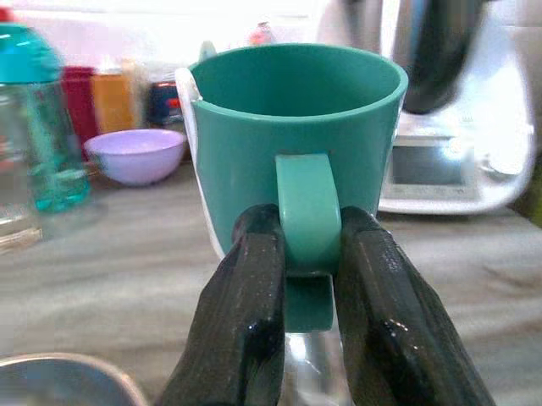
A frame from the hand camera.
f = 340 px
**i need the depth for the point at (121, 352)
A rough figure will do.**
10 inches

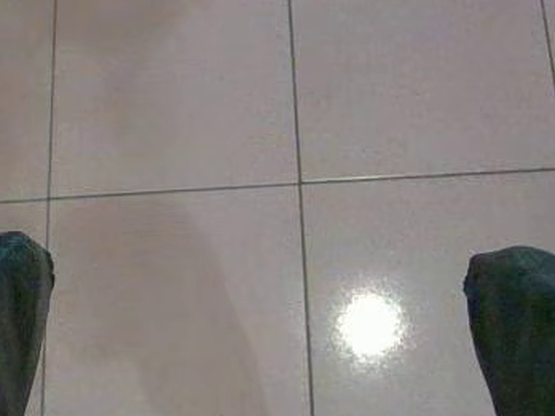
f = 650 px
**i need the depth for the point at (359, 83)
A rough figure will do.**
31 inches

